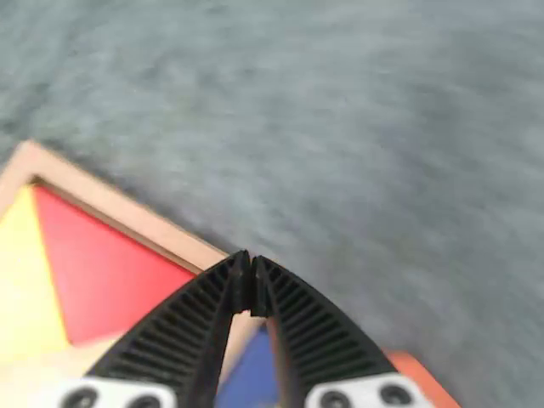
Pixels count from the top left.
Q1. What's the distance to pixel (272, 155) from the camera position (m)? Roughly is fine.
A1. About 0.17 m.

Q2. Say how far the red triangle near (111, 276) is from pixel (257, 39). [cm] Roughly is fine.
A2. About 12 cm.

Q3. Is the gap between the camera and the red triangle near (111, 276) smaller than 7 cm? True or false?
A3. False.

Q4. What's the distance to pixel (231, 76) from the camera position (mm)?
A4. About 171 mm.

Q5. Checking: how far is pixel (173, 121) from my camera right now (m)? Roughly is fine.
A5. About 0.17 m.

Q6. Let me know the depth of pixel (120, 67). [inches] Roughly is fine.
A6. About 7 in.

